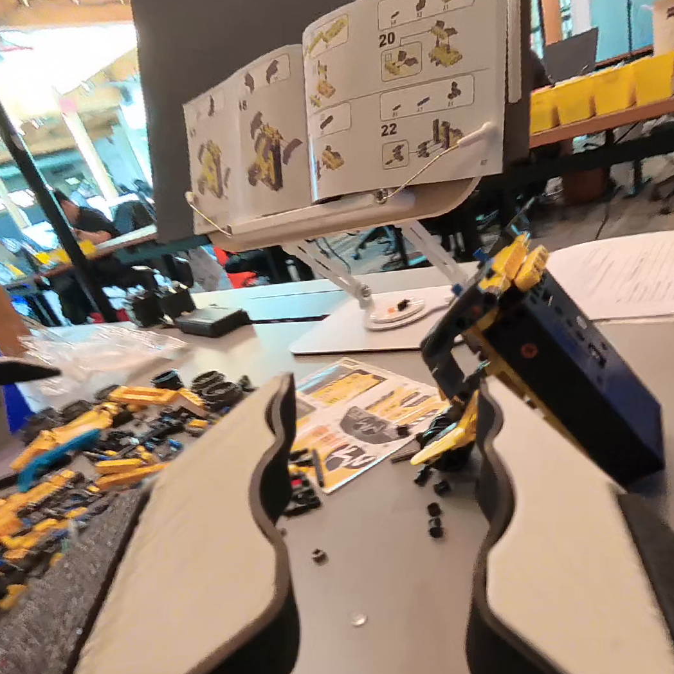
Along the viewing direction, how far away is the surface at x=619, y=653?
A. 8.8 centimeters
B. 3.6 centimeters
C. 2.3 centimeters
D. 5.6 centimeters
D. 5.6 centimeters
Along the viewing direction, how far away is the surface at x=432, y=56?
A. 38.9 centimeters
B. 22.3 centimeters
A. 38.9 centimeters
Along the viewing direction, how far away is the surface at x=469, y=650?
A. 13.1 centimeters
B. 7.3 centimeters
B. 7.3 centimeters
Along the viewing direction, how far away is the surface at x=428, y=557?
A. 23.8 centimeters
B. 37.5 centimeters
A. 23.8 centimeters
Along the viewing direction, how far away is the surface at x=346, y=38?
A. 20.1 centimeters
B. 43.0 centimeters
B. 43.0 centimeters
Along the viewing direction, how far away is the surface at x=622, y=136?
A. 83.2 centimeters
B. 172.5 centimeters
B. 172.5 centimeters
